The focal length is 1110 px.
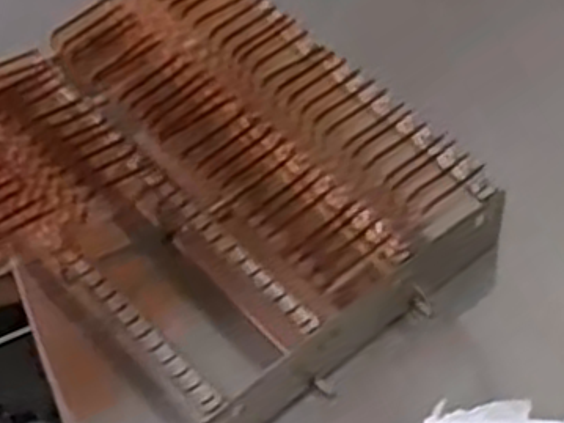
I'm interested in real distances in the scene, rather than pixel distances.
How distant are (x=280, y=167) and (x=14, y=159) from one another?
175 millimetres

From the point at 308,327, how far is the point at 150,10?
27.0 centimetres

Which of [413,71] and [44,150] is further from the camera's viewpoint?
[413,71]

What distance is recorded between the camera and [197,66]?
0.755m

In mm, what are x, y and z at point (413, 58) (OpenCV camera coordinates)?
(101, -117, 845)

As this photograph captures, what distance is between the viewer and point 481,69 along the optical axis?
0.817 meters

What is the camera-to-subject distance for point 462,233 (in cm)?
70.9

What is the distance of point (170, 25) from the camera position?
77.7 centimetres

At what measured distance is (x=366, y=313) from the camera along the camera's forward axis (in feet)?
2.268

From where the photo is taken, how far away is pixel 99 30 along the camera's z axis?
784 millimetres

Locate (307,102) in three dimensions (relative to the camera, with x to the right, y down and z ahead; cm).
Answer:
(1.7, -7.1, 72.7)

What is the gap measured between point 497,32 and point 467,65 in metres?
0.055

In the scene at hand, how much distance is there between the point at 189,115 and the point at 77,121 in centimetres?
7.5

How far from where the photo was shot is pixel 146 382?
68.7 centimetres

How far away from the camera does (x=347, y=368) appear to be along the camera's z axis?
0.705m

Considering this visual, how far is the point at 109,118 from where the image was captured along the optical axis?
748 millimetres

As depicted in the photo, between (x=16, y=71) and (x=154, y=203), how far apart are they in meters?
0.134

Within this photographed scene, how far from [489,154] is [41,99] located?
0.302 m

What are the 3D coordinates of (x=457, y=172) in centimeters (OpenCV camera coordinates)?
(10.8, -2.4, 67.4)
